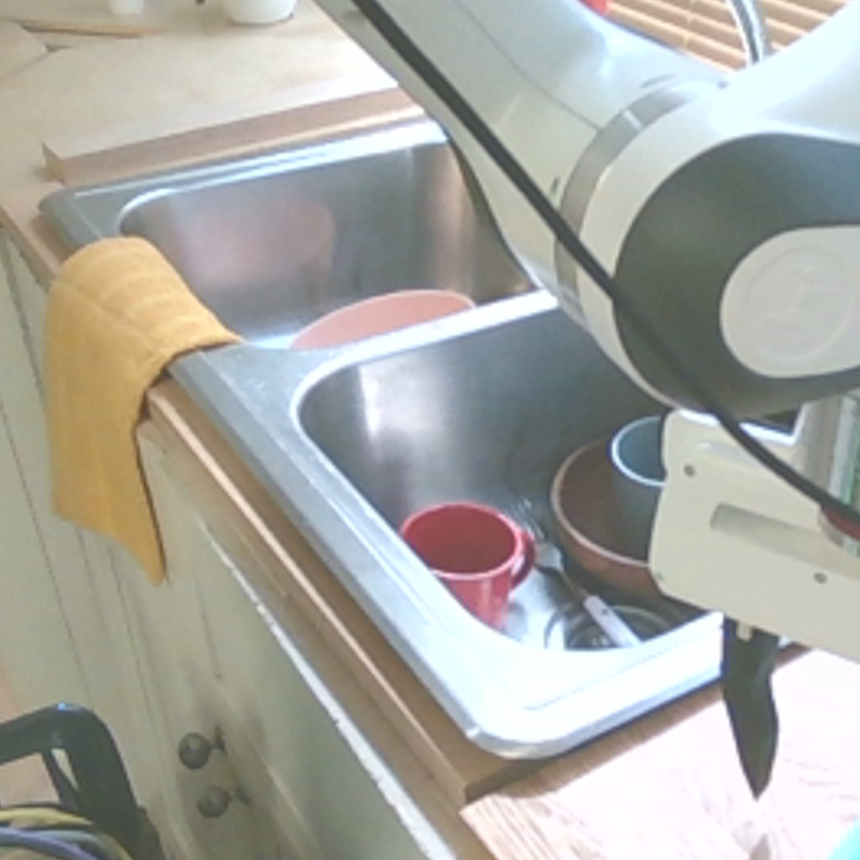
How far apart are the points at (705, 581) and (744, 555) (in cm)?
2.5
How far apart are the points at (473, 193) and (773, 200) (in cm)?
15.7
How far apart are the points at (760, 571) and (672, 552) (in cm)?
4.1
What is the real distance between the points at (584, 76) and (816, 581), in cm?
20.9
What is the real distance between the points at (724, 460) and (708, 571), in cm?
5.2
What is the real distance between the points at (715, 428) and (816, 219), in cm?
17.4
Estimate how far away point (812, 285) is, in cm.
36.3
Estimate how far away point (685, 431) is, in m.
0.53
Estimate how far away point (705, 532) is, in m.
0.53
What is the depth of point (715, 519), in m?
0.52
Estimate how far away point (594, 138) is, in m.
0.40
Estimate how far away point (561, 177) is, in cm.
40.4
